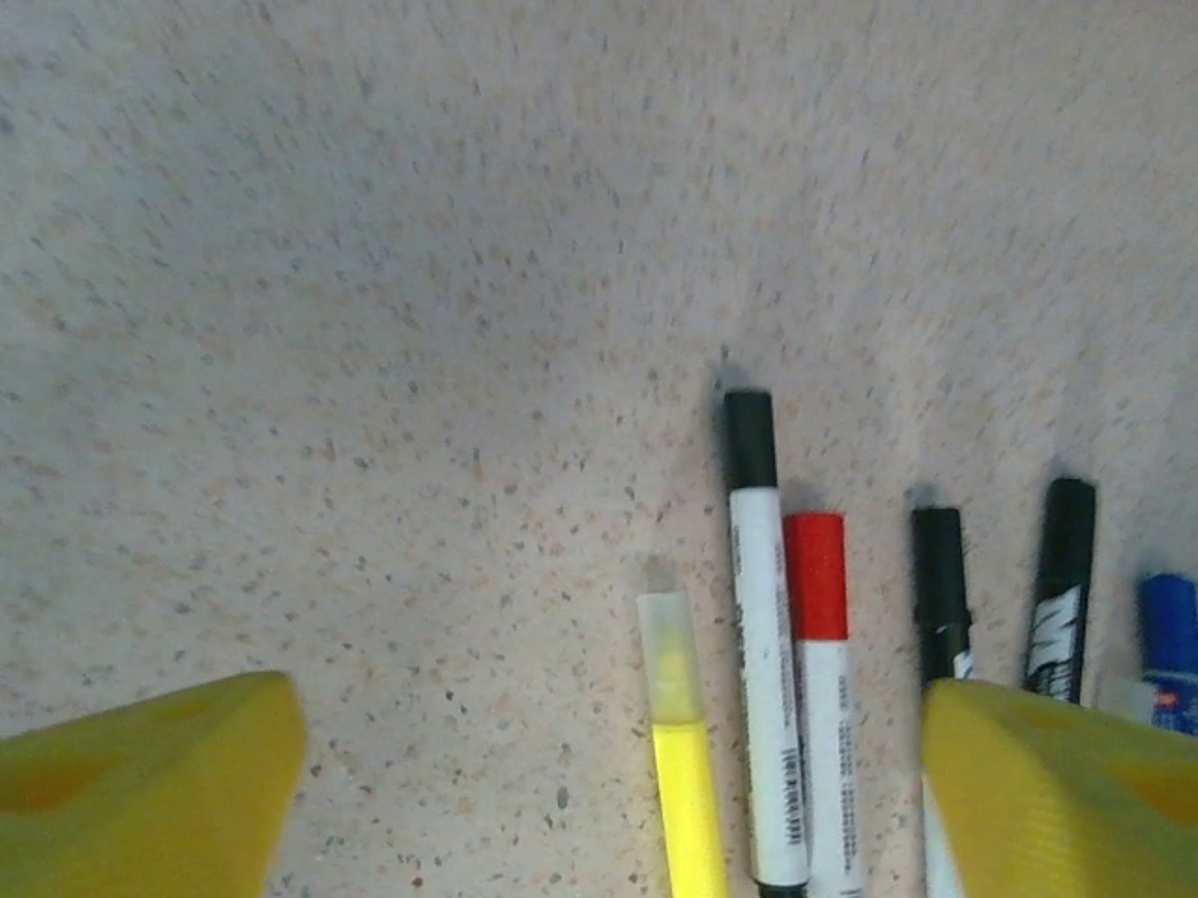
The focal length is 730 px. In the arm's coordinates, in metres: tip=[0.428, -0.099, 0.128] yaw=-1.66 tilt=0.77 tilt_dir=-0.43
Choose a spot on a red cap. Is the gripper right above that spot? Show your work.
Red cap: at (813, 532)
Where the gripper would land: (483, 671)
Offset right in the image: about 0.095 m
Offset up in the image: about 0.040 m
Image right, in the arm's axes = (cos(yaw), sin(yaw)) = (cos(-1.66), sin(-1.66)) = (-0.089, -0.996)
Image up, in the arm's axes = (-sin(yaw), cos(yaw)) = (0.996, -0.089)
Move = offset right * image right + offset up * image up = 0.095 * (-0.089, -0.996) + 0.040 * (0.996, -0.089) = (0.031, -0.098) m
Target = tip + move = (0.428, -0.099) + (0.031, -0.098) = (0.459, -0.197) m
Distance to move = sqrt(0.031^2 + (-0.098)^2) = 0.103 m
Lined up (within 0.02 m)? 0.103 >= 0.02, so no
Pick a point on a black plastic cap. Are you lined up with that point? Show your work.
Black plastic cap: at (745, 406)
Where the gripper would land: (483, 671)
Offset right in the image: about 0.073 m
Offset up in the image: about 0.077 m
Image right, in the arm's axes = (cos(yaw), sin(yaw)) = (cos(-1.66), sin(-1.66)) = (-0.089, -0.996)
Image up, in the arm's axes = (-sin(yaw), cos(yaw)) = (0.996, -0.089)
Move = offset right * image right + offset up * image up = 0.073 * (-0.089, -0.996) + 0.077 * (0.996, -0.089) = (0.070, -0.080) m
Target = tip + move = (0.428, -0.099) + (0.070, -0.080) = (0.498, -0.179) m
Distance to move = sqrt(0.070^2 + (-0.080)^2) = 0.106 m
Lined up (within 0.02 m)? 0.106 >= 0.02, so no
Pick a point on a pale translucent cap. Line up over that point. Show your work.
Pale translucent cap: at (667, 631)
Where the gripper would land: (483, 671)
Offset right in the image: about 0.049 m
Offset up in the image: about 0.010 m
Image right, in the arm's axes = (cos(yaw), sin(yaw)) = (cos(-1.66), sin(-1.66)) = (-0.089, -0.996)
Image up, in the arm's axes = (-sin(yaw), cos(yaw)) = (0.996, -0.089)
Move = offset right * image right + offset up * image up = 0.049 * (-0.089, -0.996) + 0.010 * (0.996, -0.089) = (0.006, -0.050) m
Target = tip + move = (0.428, -0.099) + (0.006, -0.050) = (0.434, -0.149) m
Distance to move = sqrt(0.006^2 + (-0.050)^2) = 0.050 m
Lined up before the move (within 0.02 m)? 0.050 >= 0.02, so no
